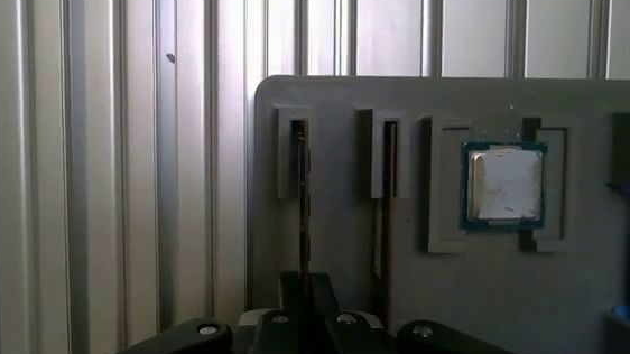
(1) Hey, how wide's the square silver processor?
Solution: Roughly 3.2 cm
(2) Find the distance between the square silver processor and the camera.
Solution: Roughly 18.2 cm
